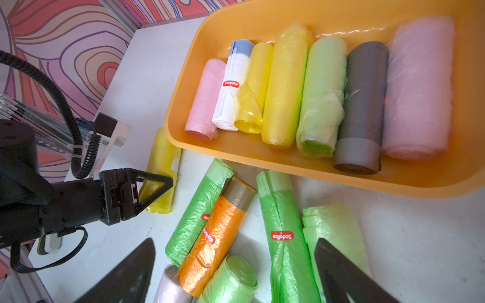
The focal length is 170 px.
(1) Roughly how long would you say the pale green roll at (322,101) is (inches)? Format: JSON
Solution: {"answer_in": 6.0}
